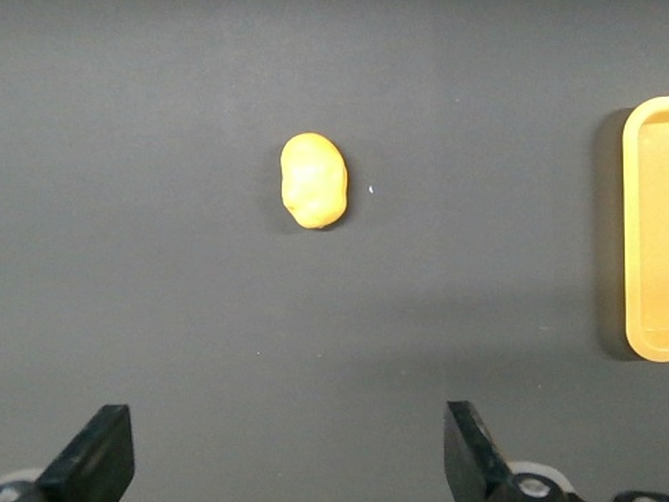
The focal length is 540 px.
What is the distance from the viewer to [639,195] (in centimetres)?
52.5

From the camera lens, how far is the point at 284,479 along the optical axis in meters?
0.609

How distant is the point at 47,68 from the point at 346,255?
374 millimetres

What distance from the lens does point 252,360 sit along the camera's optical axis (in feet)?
1.938

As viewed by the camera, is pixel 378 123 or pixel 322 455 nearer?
pixel 378 123

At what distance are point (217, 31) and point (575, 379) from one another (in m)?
0.527

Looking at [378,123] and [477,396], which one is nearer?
[378,123]

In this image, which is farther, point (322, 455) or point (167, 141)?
point (322, 455)

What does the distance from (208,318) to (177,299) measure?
1.55 inches

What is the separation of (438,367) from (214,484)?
28.8 centimetres

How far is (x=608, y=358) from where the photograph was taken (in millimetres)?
576

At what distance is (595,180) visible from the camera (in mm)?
549

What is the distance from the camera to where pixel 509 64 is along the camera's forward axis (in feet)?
1.760

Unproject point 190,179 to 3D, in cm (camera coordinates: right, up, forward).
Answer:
(-15.4, 7.7, 56.5)

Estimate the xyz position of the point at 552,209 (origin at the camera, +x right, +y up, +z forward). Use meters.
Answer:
(0.225, 0.043, 0.555)

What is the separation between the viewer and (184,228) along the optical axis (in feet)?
1.878

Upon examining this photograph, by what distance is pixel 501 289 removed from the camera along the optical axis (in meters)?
0.569

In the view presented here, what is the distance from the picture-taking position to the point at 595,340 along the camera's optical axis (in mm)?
574

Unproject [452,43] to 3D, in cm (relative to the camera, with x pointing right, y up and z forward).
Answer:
(11.9, 20.9, 53.6)

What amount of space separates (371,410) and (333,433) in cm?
5.0

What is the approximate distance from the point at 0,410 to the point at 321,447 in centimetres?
37.2
